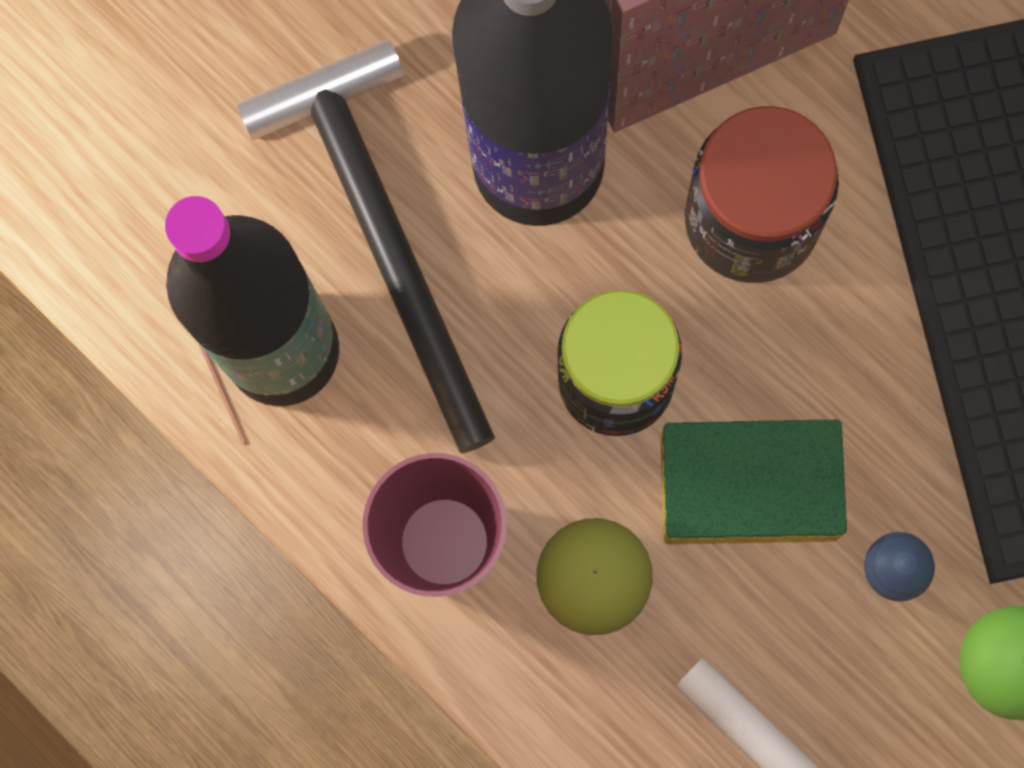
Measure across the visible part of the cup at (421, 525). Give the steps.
Physical size ≈ 8.5 cm
Endpoints: (363, 525), (506, 525)
Size in pixels = 506 - 363 = 143 px
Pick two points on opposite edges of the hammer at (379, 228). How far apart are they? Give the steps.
Physical size ≈ 27.4 cm
Endpoints: (313, 71), (473, 449)
Size in pixels = √((473 - 313)² + (449 - 71)²) = 410 px
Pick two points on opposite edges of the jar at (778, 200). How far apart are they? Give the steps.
Physical size ≈ 8.6 cm
Endpoints: (693, 172), (828, 217)
Size in pixels = √((828 - 693)² + (217 - 172)²) = 142 px
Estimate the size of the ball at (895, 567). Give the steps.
Physical size ≈ 4.2 cm
Endpoints: (864, 567), (934, 567)
Size in pixels = 934 - 864 = 70 px
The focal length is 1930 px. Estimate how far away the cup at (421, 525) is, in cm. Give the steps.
Distance from the camera = focal length · physical size / size in pixels = 1930 · 8.5 / 143 = 114.7 cm
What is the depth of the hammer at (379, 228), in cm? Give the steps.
Distance from the camera = focal length · physical size / size in pixels = 1930 · 27.4 / 410 = 129.0 cm
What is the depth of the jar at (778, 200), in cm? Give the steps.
Distance from the camera = focal length · physical size / size in pixels = 1930 · 8.6 / 142 = 116.9 cm
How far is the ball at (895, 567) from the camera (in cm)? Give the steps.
Distance from the camera = focal length · physical size / size in pixels = 1930 · 4.2 / 70 = 115.8 cm
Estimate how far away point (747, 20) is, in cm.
118.3
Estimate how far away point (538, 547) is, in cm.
123.2
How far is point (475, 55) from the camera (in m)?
1.035
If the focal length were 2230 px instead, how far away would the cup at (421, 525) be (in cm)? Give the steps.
Distance from the camera = focal length · physical size / size in pixels = 2230 · 8.5 / 143 = 132.6 cm
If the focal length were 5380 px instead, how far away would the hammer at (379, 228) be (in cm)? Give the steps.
Distance from the camera = focal length · physical size / size in pixels = 5380 · 27.4 / 410 = 359.5 cm
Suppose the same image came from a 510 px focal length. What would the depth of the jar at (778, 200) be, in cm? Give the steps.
Distance from the camera = focal length · physical size / size in pixels = 510 · 8.6 / 142 = 30.9 cm
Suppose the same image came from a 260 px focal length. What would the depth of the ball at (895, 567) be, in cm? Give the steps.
Distance from the camera = focal length · physical size / size in pixels = 260 · 4.2 / 70 = 15.6 cm
